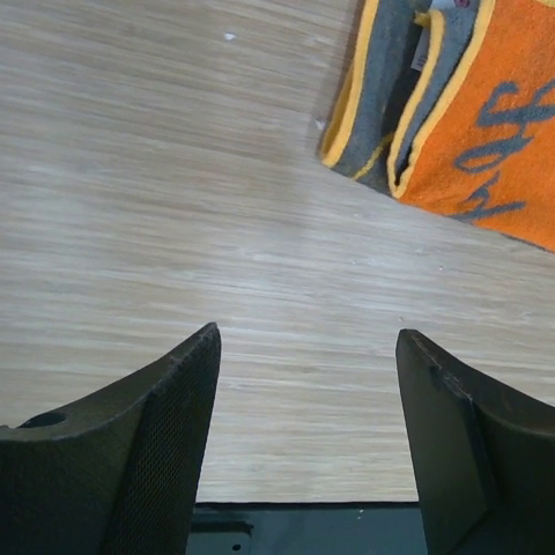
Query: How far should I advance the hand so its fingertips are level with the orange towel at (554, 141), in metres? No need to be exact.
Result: about 0.15 metres
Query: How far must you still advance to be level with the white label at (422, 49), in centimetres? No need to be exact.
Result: about 16 centimetres
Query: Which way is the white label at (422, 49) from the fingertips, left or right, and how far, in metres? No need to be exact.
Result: right by 0.06 metres
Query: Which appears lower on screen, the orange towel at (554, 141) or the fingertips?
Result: the fingertips
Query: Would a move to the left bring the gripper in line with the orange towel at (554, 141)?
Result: no
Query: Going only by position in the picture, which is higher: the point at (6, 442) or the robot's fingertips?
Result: the robot's fingertips
